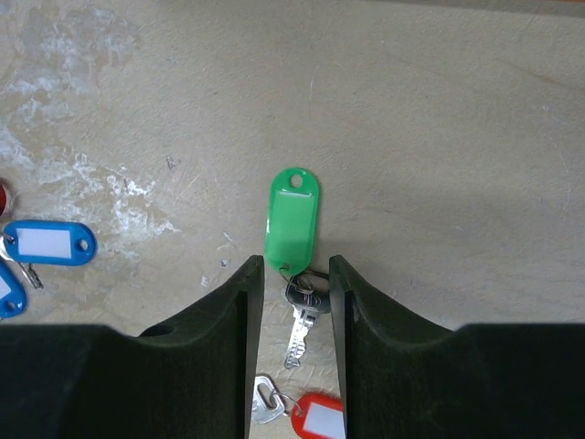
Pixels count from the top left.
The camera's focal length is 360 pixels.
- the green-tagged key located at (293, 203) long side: 4.8 centimetres
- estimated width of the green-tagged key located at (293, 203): 2.2 centimetres
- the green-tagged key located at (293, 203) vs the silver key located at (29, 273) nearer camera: The green-tagged key
